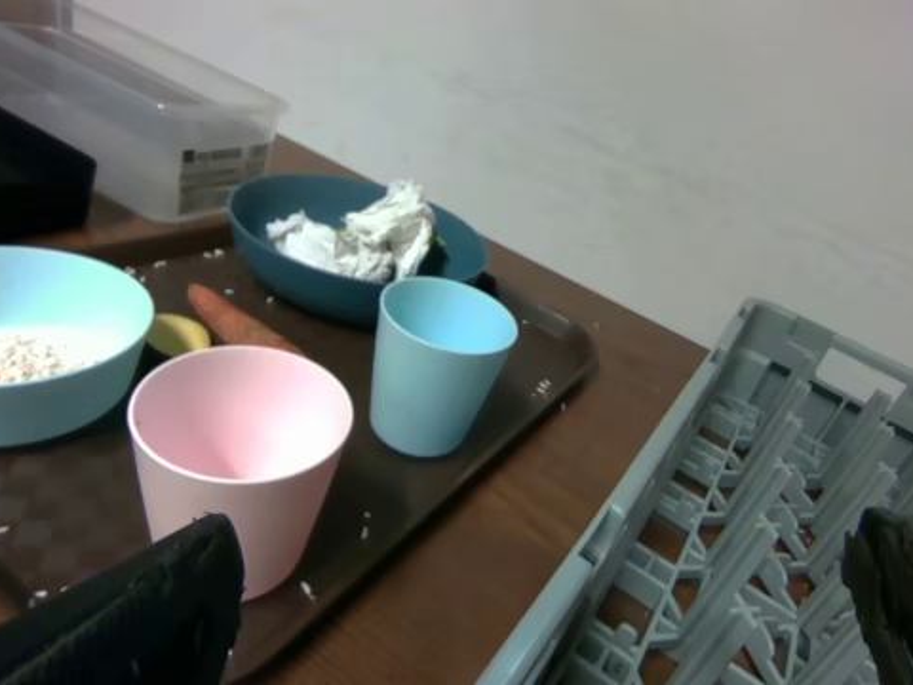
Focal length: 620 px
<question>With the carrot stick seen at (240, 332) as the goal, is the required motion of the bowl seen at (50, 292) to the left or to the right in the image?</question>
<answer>right</answer>
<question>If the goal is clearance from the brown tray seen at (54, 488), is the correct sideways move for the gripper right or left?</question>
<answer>right</answer>
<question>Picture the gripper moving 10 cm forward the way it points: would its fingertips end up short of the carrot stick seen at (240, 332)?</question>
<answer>yes</answer>
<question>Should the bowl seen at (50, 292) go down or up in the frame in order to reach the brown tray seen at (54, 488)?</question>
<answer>down</answer>
